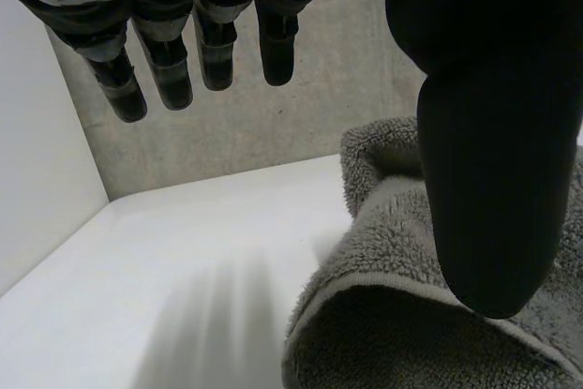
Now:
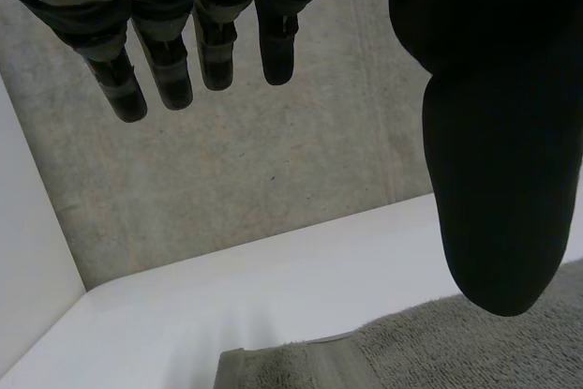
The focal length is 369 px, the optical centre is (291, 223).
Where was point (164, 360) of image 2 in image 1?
[177, 249]
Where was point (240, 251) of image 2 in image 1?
[246, 176]
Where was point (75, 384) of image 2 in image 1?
[106, 262]
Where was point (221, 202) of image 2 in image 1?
[231, 131]
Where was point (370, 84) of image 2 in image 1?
[380, 26]
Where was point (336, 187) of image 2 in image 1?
[338, 125]
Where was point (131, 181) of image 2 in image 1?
[151, 105]
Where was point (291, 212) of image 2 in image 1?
[295, 145]
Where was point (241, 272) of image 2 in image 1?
[245, 192]
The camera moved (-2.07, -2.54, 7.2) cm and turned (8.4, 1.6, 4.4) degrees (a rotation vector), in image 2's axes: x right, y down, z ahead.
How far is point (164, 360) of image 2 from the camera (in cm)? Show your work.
Same point in image 1: (177, 249)
Lens distortion: small
Corrected for the turn = (177, 249) rotated by (-8.4, -1.6, -4.4) degrees = (167, 314)
Shift in y = 314 - 360 = -46 px
Pixels from centre = 314 - 223 = 91 px
Depth = (focal length * move down - pixels from centre * move ahead) / shift = (369 * (-2.54) - 91 * 7.2) / (-46) = (-937.26 - 655.2) / (-46) = -1592.46 / (-46) = 34.6 cm
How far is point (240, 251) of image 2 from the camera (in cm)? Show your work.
Same point in image 1: (246, 176)
Lens distortion: small
Corrected for the turn = (246, 176) rotated by (-8.4, -1.6, -4.4) degrees = (234, 234)
Shift in y = 234 - 251 = -17 px
Pixels from centre = 234 - 223 = 11 px
Depth = (focal length * move down - pixels from centre * move ahead) / shift = (369 * (-2.54) - 11 * 7.2) / (-17) = (-937.26 - 79.2) / (-17) = -1016.46 / (-17) = 59.8 cm
